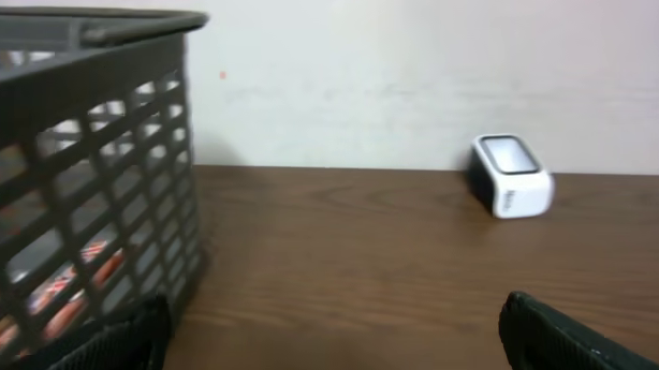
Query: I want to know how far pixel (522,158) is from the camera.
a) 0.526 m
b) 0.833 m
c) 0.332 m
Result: a)
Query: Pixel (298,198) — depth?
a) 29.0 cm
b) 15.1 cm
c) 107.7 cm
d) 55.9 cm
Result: d)
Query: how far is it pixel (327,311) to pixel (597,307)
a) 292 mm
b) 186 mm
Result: a)
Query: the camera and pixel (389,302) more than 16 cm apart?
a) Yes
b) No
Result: a)
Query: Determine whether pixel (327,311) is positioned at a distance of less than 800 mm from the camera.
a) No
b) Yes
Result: b)
